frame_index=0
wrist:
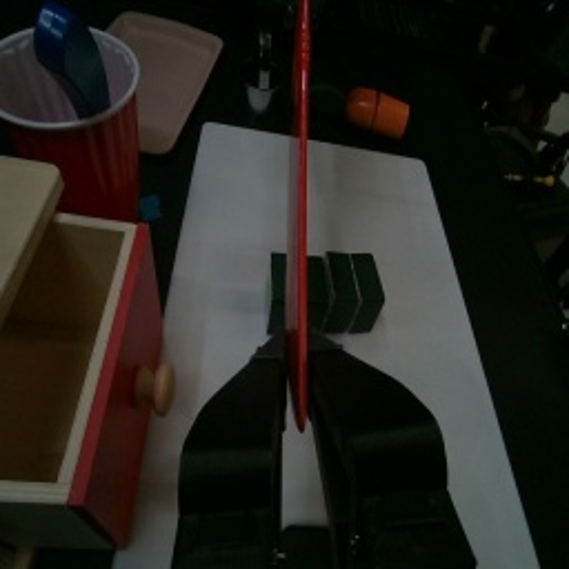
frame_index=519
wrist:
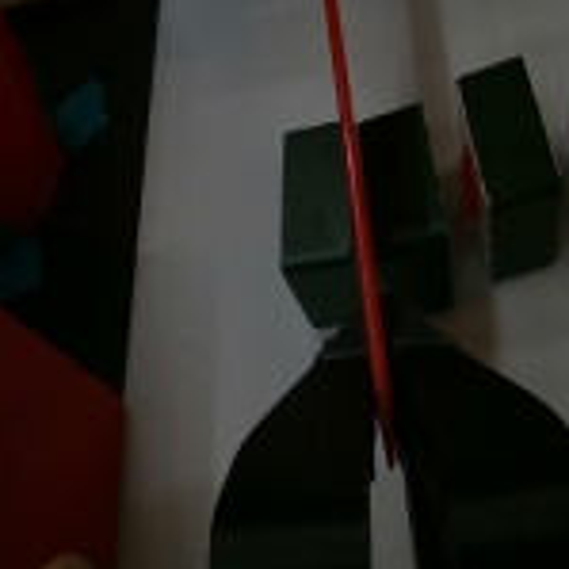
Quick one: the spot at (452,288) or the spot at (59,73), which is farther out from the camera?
In this photo, of the spot at (59,73) and the spot at (452,288), the more distant one is the spot at (59,73).
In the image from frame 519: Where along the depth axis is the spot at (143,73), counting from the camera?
The scene depth at the spot at (143,73) is 279 mm.
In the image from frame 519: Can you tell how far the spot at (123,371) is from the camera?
The distance from the camera to the spot at (123,371) is 224 mm.
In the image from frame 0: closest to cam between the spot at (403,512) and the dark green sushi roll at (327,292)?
In the comparison between the spot at (403,512) and the dark green sushi roll at (327,292), the closer to the camera is the spot at (403,512).
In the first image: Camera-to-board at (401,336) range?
The camera's distance to the board at (401,336) comes out to 296 mm.
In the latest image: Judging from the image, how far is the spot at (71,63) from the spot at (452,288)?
The segment joining the spot at (71,63) and the spot at (452,288) has a length of 214 mm.
